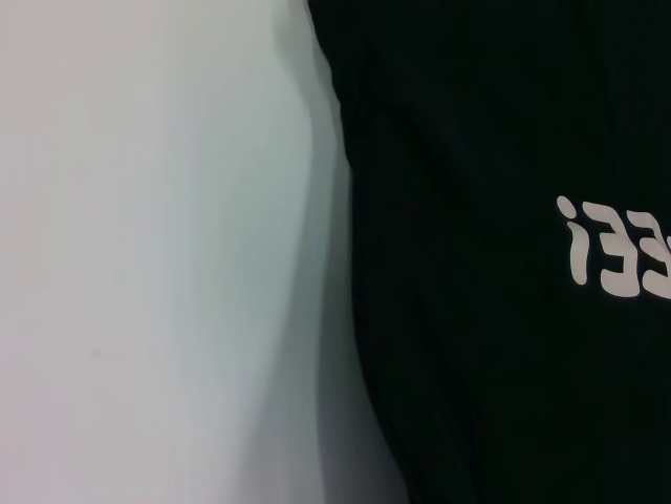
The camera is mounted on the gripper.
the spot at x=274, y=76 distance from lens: 252 mm
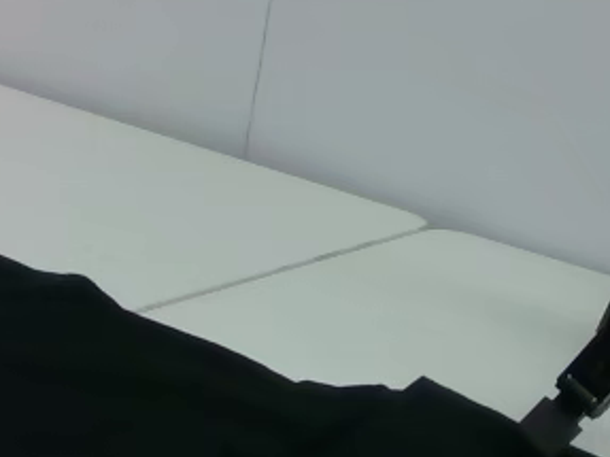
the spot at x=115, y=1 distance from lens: 1052 mm
